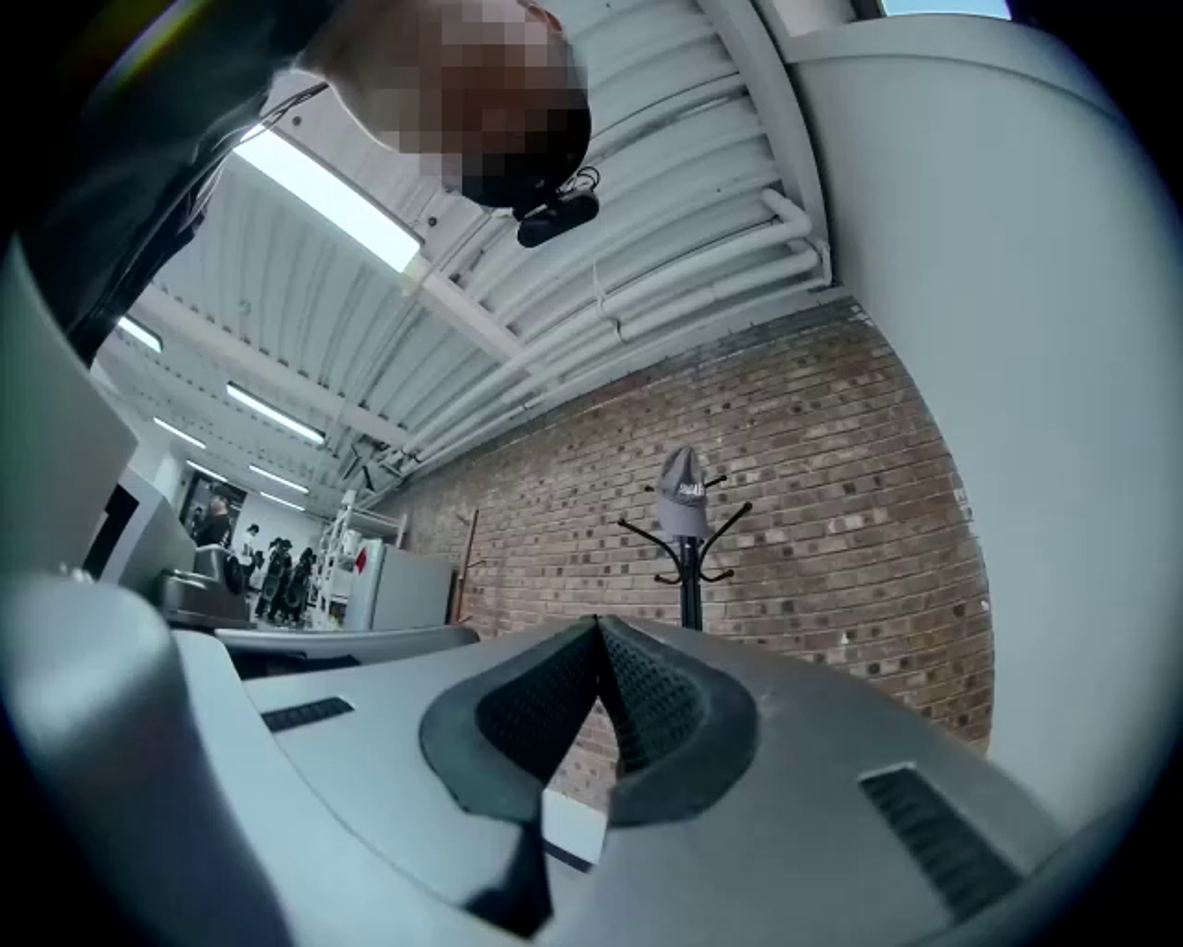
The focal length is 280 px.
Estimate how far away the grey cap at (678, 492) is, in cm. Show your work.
Physical size ≈ 11.0 cm
Edges: (659, 493), (705, 491)
Apparent size = √((705 − 659)² + (493 − 491)²) = 46 px
Depth = focal length × physical size ÷ apparent size = 280 × 11.0 ÷ 46 = 67.0 cm
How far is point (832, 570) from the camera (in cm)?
70.9
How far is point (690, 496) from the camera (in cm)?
62.8
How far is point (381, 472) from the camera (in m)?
2.993
